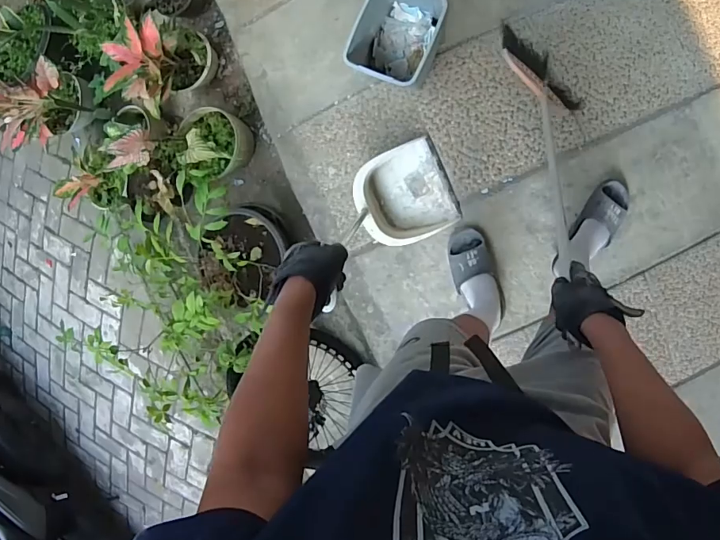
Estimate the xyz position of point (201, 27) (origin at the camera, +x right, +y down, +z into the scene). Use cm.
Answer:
(-57.9, -83.9, 150.7)

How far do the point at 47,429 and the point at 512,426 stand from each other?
2169mm

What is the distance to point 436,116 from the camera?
128.5 cm

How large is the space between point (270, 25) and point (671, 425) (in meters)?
1.43

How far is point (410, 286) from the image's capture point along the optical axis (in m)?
1.39

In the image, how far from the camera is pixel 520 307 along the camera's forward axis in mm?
1332

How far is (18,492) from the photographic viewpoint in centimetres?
151.2

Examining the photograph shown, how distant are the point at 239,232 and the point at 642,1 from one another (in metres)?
1.39

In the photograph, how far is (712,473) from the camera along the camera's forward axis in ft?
1.04

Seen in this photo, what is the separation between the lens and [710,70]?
1042mm

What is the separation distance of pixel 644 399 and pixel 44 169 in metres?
2.21

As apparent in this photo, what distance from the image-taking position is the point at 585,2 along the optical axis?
111.2 cm

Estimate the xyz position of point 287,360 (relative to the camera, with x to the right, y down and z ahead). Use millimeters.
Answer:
(-73, 91, 482)

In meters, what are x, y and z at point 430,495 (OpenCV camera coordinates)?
(0.048, 0.165, 0.328)

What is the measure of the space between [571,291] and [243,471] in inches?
18.41

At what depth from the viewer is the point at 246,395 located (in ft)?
1.46

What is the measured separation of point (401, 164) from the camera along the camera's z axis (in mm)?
1315
